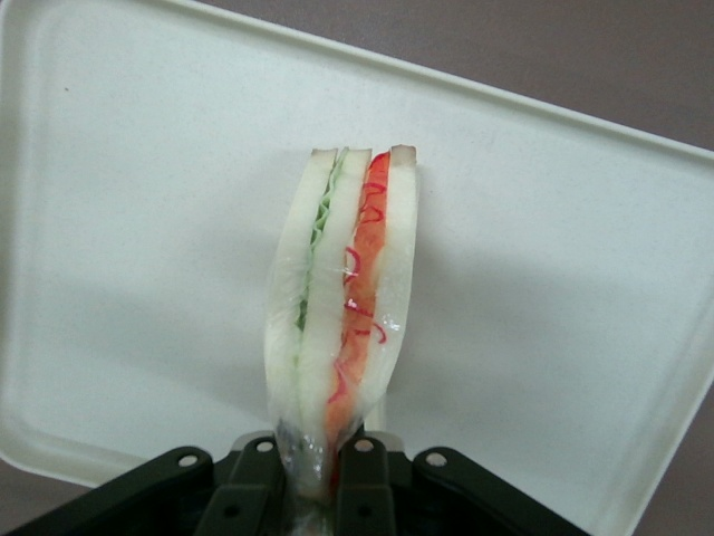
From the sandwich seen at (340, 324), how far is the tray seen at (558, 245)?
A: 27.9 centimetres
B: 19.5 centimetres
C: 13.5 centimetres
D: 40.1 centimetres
C

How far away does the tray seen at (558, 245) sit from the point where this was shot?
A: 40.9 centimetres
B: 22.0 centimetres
B

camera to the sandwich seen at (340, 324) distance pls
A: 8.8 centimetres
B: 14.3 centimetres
B

